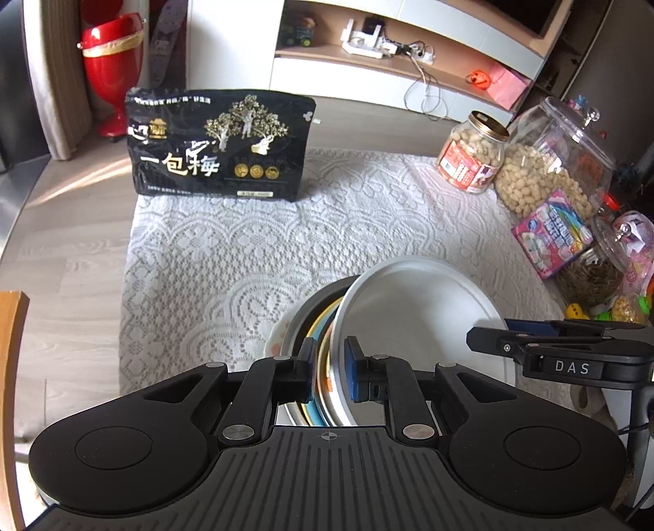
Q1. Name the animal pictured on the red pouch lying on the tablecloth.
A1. The pouch is black and shows trees.

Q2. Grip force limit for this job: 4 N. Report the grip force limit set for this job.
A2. The grip force limit is 4 N.

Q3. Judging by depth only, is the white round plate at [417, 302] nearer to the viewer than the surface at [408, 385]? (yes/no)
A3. no

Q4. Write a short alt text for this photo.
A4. A black gripper reaches toward nested bowls on a white lace tablecloth, with a black snack pouch and jars nearby.

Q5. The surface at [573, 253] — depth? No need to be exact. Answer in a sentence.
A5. Along the camera's viewing axis, the surface at [573, 253] is 410 millimetres out.

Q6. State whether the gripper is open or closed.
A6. Slightly open.

